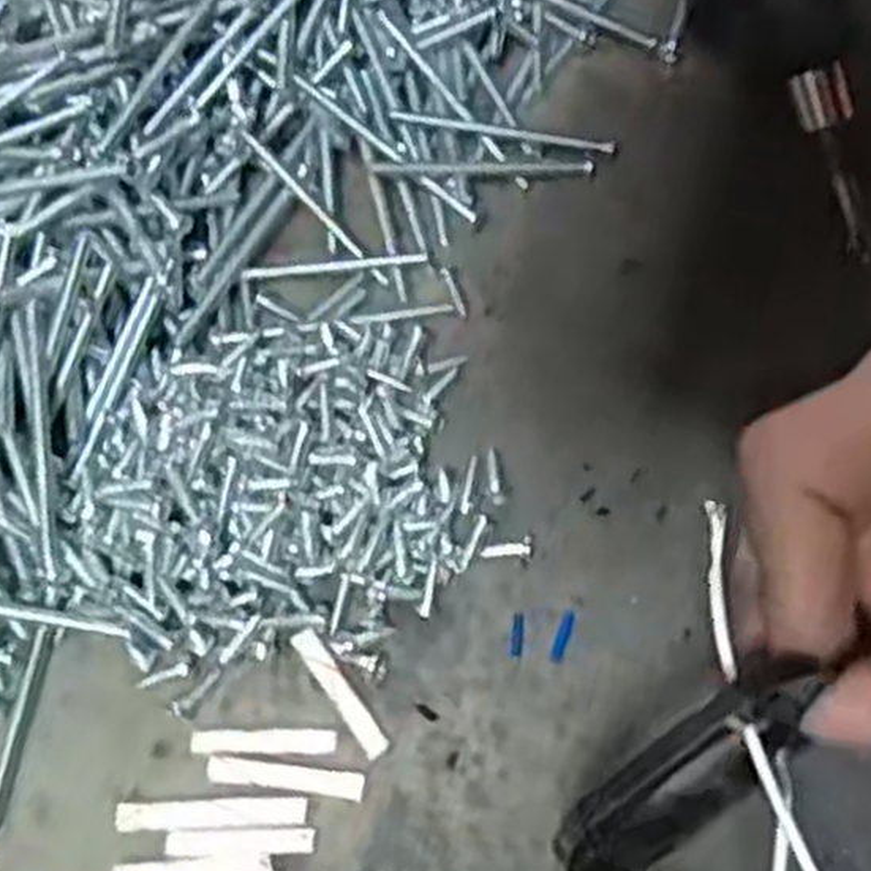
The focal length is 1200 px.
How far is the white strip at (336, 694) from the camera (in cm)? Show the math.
Edge pixels: (299, 631), (380, 757)
Actual size: about 3.1 cm
Apparent size = sqrt((380 - 299)^2 + (757 - 631)^2) = 150 px
Depth = focal length * actual size / apparent size = 1200 * 3.1 / 150 = 24.8 cm
